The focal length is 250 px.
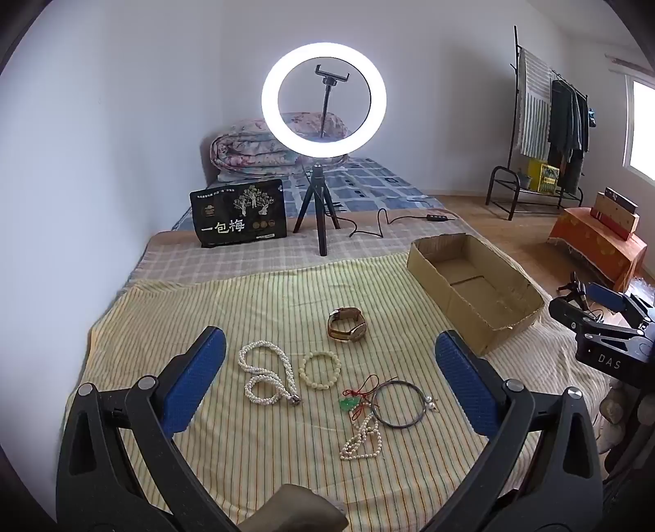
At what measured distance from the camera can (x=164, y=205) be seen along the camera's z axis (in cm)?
69.1

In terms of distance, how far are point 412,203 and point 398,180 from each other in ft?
1.162

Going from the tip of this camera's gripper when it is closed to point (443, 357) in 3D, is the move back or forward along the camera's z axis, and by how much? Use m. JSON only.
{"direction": "back", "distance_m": 0.037}

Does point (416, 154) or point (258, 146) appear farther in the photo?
point (416, 154)

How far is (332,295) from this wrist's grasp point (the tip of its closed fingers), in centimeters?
31.5

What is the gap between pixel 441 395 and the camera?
0.271 meters

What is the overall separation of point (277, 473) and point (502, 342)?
357 mm

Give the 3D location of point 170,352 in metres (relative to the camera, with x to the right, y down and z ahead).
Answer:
(-0.244, 0.145, 0.317)

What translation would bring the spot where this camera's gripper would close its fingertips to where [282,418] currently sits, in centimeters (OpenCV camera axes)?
(-5.5, 15.7, 12.4)

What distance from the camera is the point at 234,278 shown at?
0.477 meters

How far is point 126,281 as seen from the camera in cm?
45.7

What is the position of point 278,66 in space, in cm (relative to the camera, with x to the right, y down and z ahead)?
(-9.6, -36.8, 37.3)

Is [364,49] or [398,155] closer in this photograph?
[364,49]

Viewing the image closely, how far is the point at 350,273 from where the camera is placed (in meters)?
0.497

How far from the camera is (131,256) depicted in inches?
19.30

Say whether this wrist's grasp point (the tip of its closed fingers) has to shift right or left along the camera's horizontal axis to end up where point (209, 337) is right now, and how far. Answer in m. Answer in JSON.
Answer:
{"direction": "left", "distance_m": 0.048}

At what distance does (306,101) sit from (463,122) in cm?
126.7

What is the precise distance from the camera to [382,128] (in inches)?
64.03

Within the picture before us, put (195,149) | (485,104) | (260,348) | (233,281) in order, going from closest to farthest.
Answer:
1. (260,348)
2. (233,281)
3. (195,149)
4. (485,104)

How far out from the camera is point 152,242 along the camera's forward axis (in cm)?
58.4

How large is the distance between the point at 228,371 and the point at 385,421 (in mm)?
216

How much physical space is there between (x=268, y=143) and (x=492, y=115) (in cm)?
192.2

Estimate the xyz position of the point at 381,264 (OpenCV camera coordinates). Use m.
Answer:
(0.112, 0.011, 0.523)

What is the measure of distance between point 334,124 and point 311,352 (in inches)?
43.91

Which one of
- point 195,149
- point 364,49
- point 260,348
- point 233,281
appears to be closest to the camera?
point 260,348

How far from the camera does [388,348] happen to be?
1.128 feet

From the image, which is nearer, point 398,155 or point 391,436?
point 391,436
